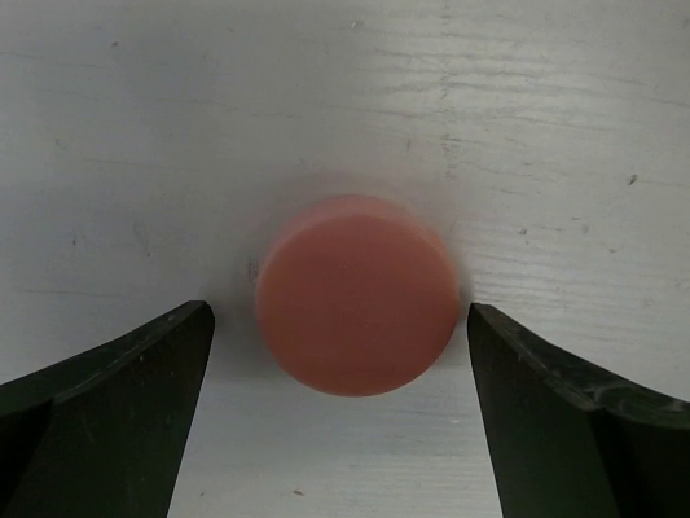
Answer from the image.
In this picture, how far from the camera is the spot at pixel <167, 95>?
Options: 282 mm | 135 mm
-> 135 mm
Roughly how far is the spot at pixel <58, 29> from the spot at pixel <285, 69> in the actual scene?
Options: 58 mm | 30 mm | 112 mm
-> 58 mm
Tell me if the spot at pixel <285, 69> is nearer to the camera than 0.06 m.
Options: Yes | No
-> No
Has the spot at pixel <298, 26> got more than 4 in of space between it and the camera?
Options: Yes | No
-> Yes
